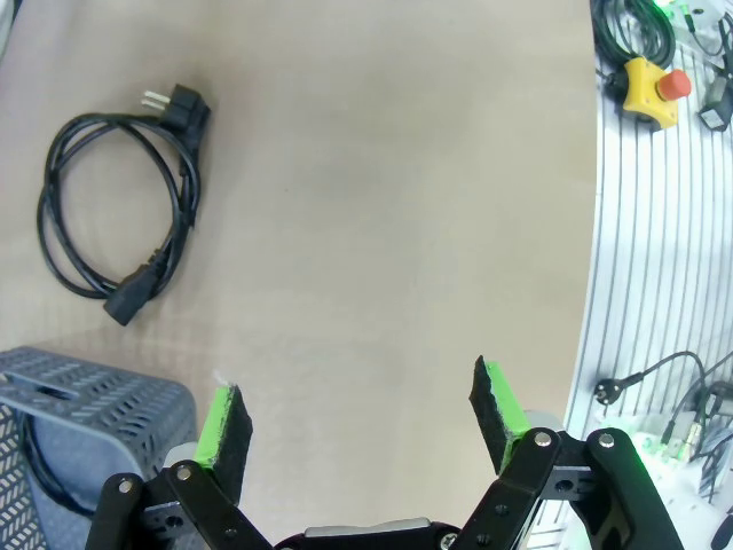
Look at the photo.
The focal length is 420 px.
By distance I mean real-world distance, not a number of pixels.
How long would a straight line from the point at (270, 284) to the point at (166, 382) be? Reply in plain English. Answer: Around 4.5 inches.
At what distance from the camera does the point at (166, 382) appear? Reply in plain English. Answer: It's about 11.5 inches away.
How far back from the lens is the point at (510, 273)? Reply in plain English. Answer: The camera is 12.4 inches from the point at (510, 273).
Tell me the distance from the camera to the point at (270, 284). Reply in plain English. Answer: Close to 11.9 inches.
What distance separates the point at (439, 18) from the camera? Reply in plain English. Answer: Close to 11.6 inches.
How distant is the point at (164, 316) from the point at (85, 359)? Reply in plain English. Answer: It's about 3.6 inches.
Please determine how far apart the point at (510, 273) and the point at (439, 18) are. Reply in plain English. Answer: About 8.6 inches.
